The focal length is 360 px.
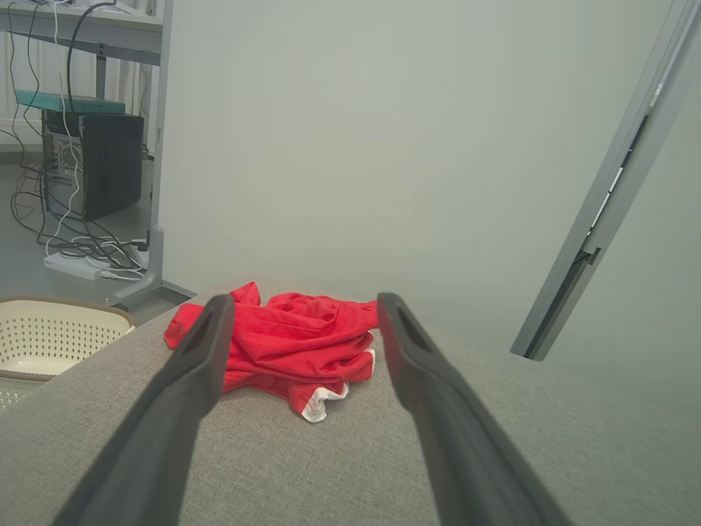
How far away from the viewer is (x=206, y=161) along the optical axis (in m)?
0.882

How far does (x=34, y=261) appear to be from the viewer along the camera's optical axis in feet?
3.785

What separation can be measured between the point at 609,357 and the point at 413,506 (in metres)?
0.698

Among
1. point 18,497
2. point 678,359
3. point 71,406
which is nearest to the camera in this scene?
point 18,497

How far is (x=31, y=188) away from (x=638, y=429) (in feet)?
7.531

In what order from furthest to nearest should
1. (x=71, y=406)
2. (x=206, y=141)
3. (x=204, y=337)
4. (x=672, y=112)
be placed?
(x=206, y=141) > (x=672, y=112) > (x=71, y=406) > (x=204, y=337)

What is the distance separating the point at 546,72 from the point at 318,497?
741mm

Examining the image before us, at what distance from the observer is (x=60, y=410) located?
242 mm

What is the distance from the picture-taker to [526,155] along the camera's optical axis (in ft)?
2.294

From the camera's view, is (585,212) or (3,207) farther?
(3,207)

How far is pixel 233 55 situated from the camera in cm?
79.8

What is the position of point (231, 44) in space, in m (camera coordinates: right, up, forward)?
(-0.266, 0.490, 0.793)

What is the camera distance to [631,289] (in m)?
0.713

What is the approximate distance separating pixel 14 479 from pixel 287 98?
0.781 m

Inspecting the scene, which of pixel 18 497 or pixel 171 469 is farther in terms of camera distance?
pixel 18 497

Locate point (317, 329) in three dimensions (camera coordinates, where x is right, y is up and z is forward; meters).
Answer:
(-0.029, -0.059, 0.316)

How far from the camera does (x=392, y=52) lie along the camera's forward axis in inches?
28.08

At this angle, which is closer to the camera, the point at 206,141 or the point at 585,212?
the point at 585,212

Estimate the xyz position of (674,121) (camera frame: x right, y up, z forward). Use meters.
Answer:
(0.536, 0.234, 0.637)

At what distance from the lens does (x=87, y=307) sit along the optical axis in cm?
74.2

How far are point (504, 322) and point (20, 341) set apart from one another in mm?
1073

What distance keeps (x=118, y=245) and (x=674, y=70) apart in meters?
1.669

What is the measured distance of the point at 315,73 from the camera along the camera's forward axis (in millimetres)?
759
